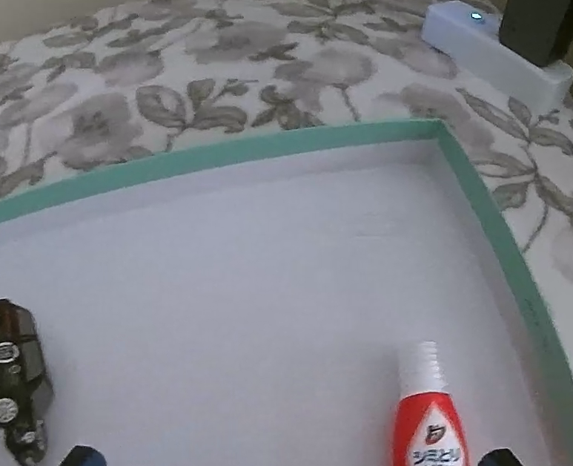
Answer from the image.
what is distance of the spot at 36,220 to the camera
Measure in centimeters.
21.6

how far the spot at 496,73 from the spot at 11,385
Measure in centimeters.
33.8

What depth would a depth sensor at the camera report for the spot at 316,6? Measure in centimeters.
36.5

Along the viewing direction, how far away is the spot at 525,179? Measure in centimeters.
23.8

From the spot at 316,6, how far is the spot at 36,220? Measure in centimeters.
28.7

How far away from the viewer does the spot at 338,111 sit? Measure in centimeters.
27.1

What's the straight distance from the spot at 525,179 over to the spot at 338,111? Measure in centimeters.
11.8

